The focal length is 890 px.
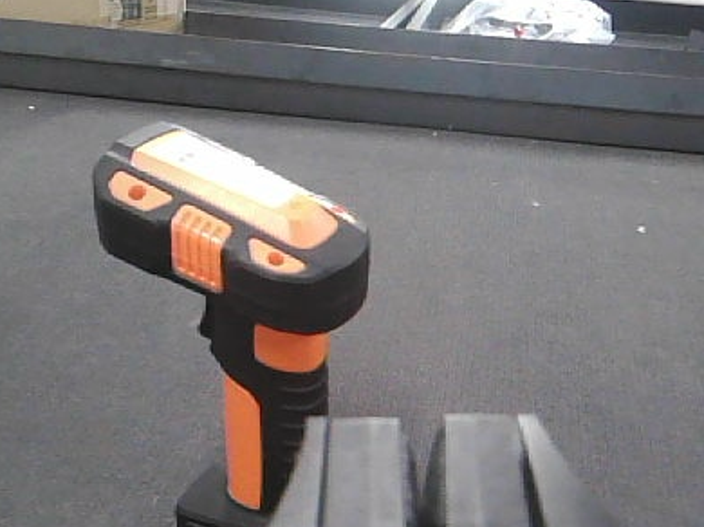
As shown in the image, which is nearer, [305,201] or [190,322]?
[305,201]

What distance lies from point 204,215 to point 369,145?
23.05 inches

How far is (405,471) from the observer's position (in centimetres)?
10.5

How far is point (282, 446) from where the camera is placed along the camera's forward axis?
367 mm

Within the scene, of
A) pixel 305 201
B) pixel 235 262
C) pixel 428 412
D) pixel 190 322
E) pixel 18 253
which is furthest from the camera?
pixel 18 253

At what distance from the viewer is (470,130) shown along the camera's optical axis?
3.082ft

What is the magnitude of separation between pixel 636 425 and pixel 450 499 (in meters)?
0.424

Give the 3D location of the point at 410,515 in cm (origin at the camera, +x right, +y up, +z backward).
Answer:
(0.6, -2.7, -9.7)

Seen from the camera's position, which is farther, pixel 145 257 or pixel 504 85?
pixel 504 85

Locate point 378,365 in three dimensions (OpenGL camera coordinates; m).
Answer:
(0.016, -0.062, -0.542)

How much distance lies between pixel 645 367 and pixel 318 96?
0.529m

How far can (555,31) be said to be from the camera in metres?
1.546

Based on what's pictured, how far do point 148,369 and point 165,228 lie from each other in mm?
231

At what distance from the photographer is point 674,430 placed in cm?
48.9

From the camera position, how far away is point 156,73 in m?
0.985

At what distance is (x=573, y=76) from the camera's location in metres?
0.890

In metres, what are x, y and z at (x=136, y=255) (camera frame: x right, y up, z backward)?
(-0.077, 0.003, -0.330)

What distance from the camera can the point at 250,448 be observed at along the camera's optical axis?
1.226ft

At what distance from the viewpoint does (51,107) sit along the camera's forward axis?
3.211 feet

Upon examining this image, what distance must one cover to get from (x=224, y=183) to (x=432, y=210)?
16.93 inches

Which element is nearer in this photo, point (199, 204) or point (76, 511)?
point (199, 204)

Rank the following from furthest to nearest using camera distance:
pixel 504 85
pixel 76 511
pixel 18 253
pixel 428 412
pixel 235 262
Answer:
pixel 504 85, pixel 18 253, pixel 428 412, pixel 76 511, pixel 235 262

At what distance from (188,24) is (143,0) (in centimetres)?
14.4
